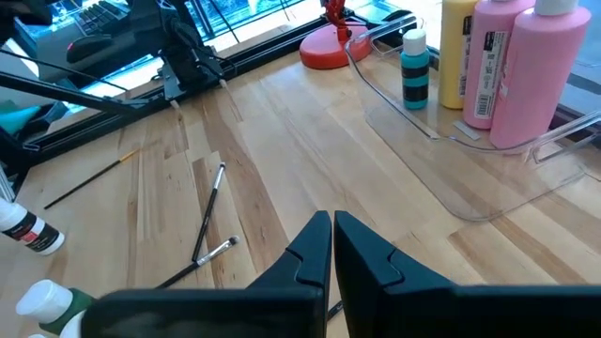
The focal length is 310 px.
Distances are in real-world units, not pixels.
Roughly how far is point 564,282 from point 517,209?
7.1cm

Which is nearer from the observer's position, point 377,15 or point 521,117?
point 521,117

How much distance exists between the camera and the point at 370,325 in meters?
0.064

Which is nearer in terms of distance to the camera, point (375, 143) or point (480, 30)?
point (480, 30)

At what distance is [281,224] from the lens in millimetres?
342

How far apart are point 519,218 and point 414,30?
9.56 inches

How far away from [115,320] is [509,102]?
1.157ft

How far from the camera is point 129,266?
1.165ft

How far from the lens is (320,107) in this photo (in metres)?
0.484

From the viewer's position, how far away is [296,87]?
545mm

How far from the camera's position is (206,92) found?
2.049 ft

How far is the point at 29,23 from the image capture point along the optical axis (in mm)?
313

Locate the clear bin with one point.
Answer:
[488,203]

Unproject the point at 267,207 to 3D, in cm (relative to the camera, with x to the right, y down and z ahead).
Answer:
(-4.6, 4.5, 36.5)

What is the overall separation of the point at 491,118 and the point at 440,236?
161 mm

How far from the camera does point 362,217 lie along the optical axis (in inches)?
12.68

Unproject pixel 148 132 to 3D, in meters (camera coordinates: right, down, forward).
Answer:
(-0.296, -0.072, 0.567)

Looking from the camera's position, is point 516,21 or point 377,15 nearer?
point 516,21
